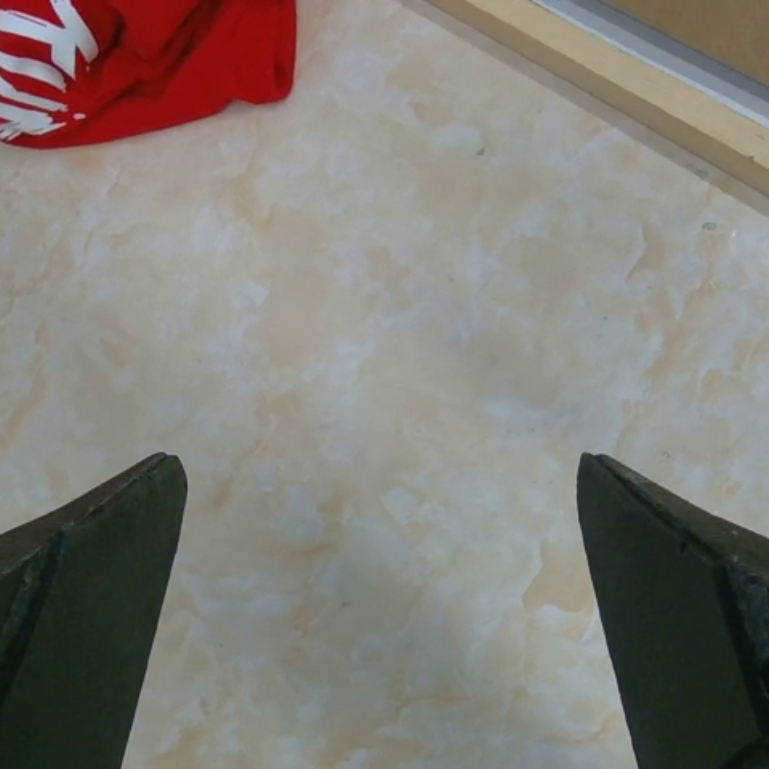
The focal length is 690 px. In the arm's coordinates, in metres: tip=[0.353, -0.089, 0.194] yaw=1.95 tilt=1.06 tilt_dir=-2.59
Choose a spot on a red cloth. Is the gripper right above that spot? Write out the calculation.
Red cloth: pixel (194, 55)
Where the gripper would land: (494, 487)
Error right in the picture ≈ -0.139 m
Error up in the picture ≈ 0.218 m
Picture right, in the arm's axes = (cos(yaw), sin(yaw)) = (cos(1.95), sin(1.95)) = (-0.370, 0.929)
Picture up, in the arm's axes = (-sin(yaw), cos(yaw)) = (-0.929, -0.370)
Move = error right × picture right + error up × picture up = -0.139 × (-0.370, 0.929) + 0.218 × (-0.929, -0.370) = (-0.151, -0.210) m
Target = tip + move = (0.353, -0.089) + (-0.151, -0.210) = (0.202, -0.299) m
Distance to move = √((-0.151)² + (-0.210)²) = 0.259 m
Lined up (within 0.02 m)? 0.259 ≥ 0.02, so no
